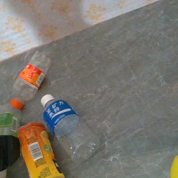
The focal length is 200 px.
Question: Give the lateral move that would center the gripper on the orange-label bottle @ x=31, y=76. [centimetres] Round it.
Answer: Left: 9 centimetres

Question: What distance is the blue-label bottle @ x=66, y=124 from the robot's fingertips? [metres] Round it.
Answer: About 0.30 metres

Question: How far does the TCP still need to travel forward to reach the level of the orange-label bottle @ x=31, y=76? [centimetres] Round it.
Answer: About 40 centimetres

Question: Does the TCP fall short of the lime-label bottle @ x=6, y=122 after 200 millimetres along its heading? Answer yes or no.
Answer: Yes

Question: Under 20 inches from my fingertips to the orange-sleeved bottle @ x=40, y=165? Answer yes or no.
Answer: Yes

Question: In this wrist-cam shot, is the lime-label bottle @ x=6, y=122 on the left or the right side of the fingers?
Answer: Left

